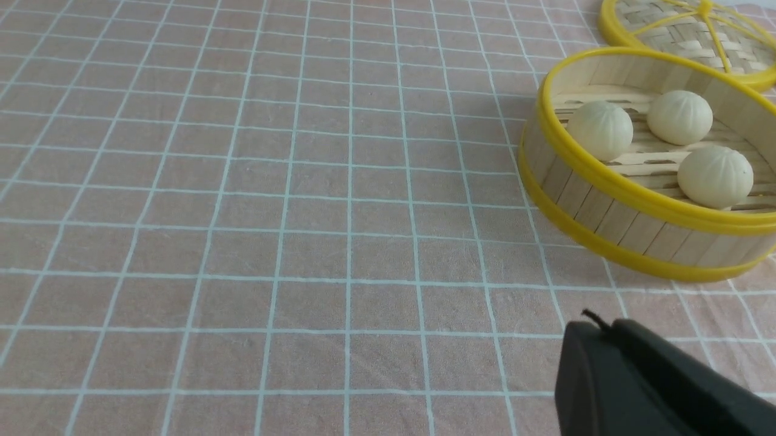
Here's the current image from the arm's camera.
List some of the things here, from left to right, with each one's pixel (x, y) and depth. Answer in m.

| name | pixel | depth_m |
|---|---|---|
| round bamboo steamer basket | [631, 211] | 0.381 |
| woven bamboo steamer lid | [707, 33] | 0.628 |

